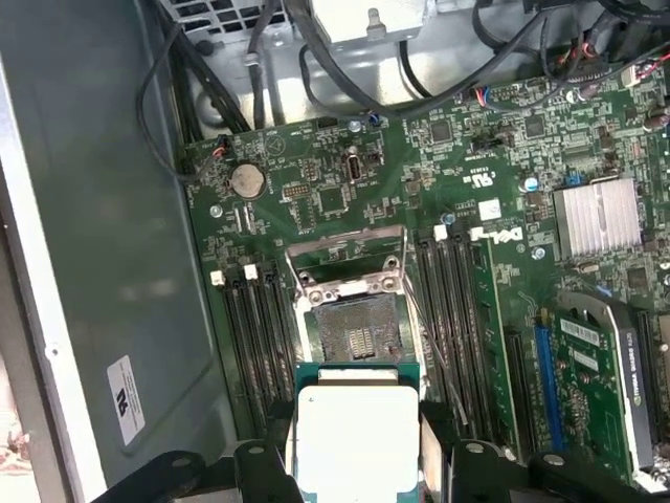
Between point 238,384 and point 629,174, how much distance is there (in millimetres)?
287

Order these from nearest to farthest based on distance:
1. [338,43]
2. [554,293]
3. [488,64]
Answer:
[338,43]
[488,64]
[554,293]

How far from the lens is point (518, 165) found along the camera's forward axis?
0.859 ft

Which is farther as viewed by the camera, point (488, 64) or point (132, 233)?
point (488, 64)

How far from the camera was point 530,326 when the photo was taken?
271 millimetres

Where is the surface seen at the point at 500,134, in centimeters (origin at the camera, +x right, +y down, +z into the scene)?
(10.6, -7.8, 26.0)

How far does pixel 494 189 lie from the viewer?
0.263 metres

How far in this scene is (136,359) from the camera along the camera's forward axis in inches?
6.77

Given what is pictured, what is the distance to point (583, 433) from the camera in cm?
23.8

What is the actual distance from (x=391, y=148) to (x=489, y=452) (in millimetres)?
194

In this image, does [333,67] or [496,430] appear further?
[496,430]

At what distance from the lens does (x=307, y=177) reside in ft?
0.858

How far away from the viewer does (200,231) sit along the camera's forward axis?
0.264 m

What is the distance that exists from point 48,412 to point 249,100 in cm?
21.8

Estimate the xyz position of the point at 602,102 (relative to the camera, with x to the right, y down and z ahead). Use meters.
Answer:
(0.170, -0.098, 0.259)

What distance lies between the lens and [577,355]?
0.230m

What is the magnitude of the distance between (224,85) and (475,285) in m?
0.209
